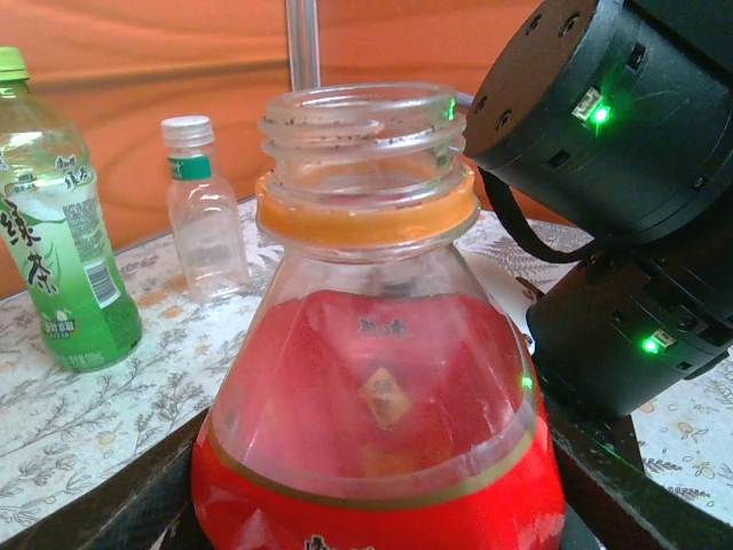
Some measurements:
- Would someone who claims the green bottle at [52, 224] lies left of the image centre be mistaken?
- No.
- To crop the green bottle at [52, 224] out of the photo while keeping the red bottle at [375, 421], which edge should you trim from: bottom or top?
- Top.
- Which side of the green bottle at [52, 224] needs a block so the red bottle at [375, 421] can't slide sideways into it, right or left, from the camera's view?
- Right.
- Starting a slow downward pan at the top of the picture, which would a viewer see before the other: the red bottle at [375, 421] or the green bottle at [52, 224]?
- The green bottle.
